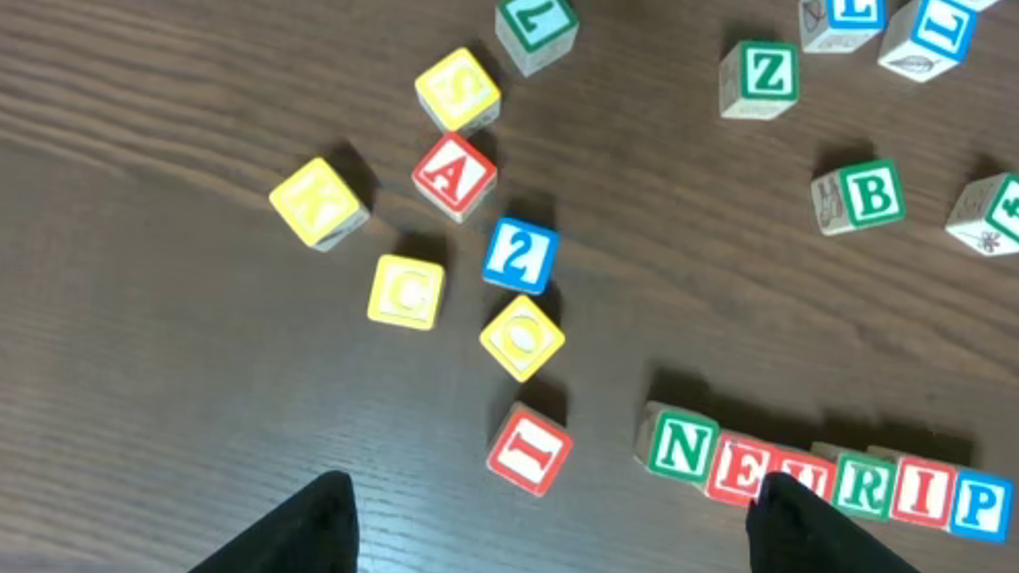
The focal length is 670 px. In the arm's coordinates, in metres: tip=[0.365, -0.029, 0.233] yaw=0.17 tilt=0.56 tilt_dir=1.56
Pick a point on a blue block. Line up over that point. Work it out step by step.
Blue block: at (524, 245)
Where the gripper would land: (492, 387)
Error right in the image ≈ 0.012 m
Error up in the image ≈ 0.067 m
Image right, in the arm's axes = (cos(yaw), sin(yaw)) = (cos(0.17), sin(0.17)) = (0.986, 0.169)
Image up, in the arm's axes = (-sin(yaw), cos(yaw)) = (-0.169, 0.986)
Move = error right × image right + error up × image up = 0.012 × (0.986, 0.169) + 0.067 × (-0.169, 0.986) = (0.001, 0.068) m
Target = tip + move = (0.365, -0.029) + (0.001, 0.068) = (0.366, 0.039) m
Distance to move = √(0.001² + 0.068²) = 0.068 m
Lined up before moving (within 0.02 m)? 0.068 ≥ 0.02, so no
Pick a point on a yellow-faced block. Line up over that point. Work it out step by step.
Yellow-faced block: at (518, 337)
Where the gripper would land: (492, 387)
Error right in the image ≈ 0.011 m
Error up in the image ≈ 0.024 m
Image right, in the arm's axes = (cos(yaw), sin(yaw)) = (cos(0.17), sin(0.17)) = (0.986, 0.169)
Image up, in the arm's axes = (-sin(yaw), cos(yaw)) = (-0.169, 0.986)
Move = error right × image right + error up × image up = 0.011 × (0.986, 0.169) + 0.024 × (-0.169, 0.986) = (0.007, 0.026) m
Target = tip + move = (0.365, -0.029) + (0.007, 0.026) = (0.372, -0.003) m
Distance to move = √(0.007² + 0.026²) = 0.027 m
Lined up before moving (within 0.02 m)? 0.027 ≥ 0.02, so no
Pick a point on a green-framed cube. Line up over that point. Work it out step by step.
Green-framed cube: at (537, 25)
Where the gripper would land: (492, 387)
Error right in the image ≈ 0.016 m
Error up in the image ≈ 0.172 m
Image right, in the arm's axes = (cos(yaw), sin(yaw)) = (cos(0.17), sin(0.17)) = (0.986, 0.169)
Image up, in the arm's axes = (-sin(yaw), cos(yaw)) = (-0.169, 0.986)
Move = error right × image right + error up × image up = 0.016 × (0.986, 0.169) + 0.172 × (-0.169, 0.986) = (-0.013, 0.172) m
Target = tip + move = (0.365, -0.029) + (-0.013, 0.172) = (0.352, 0.143) m
Distance to move = √((-0.013)² + 0.172²) = 0.172 m
Lined up before moving (within 0.02 m)? 0.172 ≥ 0.02, so no
